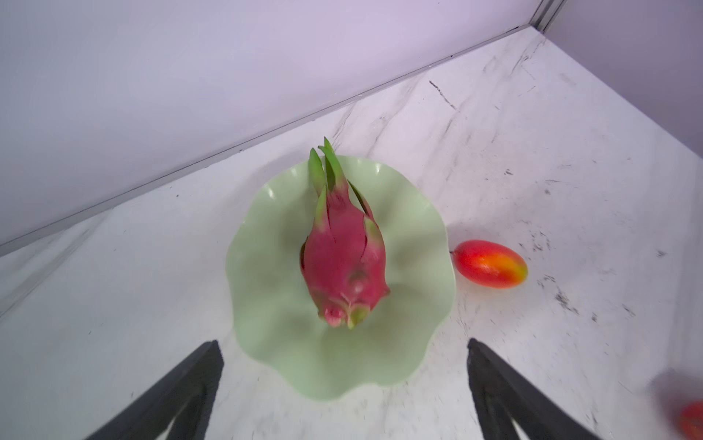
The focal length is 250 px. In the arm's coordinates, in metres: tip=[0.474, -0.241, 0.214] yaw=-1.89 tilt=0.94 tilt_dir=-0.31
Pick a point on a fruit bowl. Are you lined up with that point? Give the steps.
Fruit bowl: at (326, 359)
Spot straight below the gripper: (346, 355)
Gap right in the picture ≈ -0.019 m
Gap up in the picture ≈ -0.003 m
Picture right, in the arm's axes = (cos(yaw), sin(yaw)) = (cos(-1.89), sin(-1.89)) = (-0.314, -0.949)
Picture up, in the arm's axes = (-sin(yaw), cos(yaw)) = (0.949, -0.314)
Move = gap right * picture right + gap up * picture up = -0.019 * (-0.314, -0.949) + (-0.003) * (0.949, -0.314) = (0.003, 0.019) m
Goal = tip + move = (0.474, -0.241) + (0.003, 0.019) = (0.477, -0.222) m
Length of the move = sqrt(0.003^2 + 0.019^2) = 0.019 m
Lined up (within 0.02 m)? 0.019 < 0.02, so yes
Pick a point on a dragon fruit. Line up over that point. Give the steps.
Dragon fruit: at (342, 251)
Spot straight below the gripper: (346, 355)
Gap right in the picture ≈ -0.002 m
Gap up in the picture ≈ 0.077 m
Picture right, in the arm's axes = (cos(yaw), sin(yaw)) = (cos(-1.89), sin(-1.89)) = (-0.314, -0.949)
Picture up, in the arm's axes = (-sin(yaw), cos(yaw)) = (0.949, -0.314)
Move = gap right * picture right + gap up * picture up = -0.002 * (-0.314, -0.949) + 0.077 * (0.949, -0.314) = (0.074, -0.022) m
Goal = tip + move = (0.474, -0.241) + (0.074, -0.022) = (0.548, -0.263) m
Length of the move = sqrt(0.074^2 + (-0.022)^2) = 0.077 m
Lined up to begin with (within 0.02 m)? 0.077 >= 0.02, so no
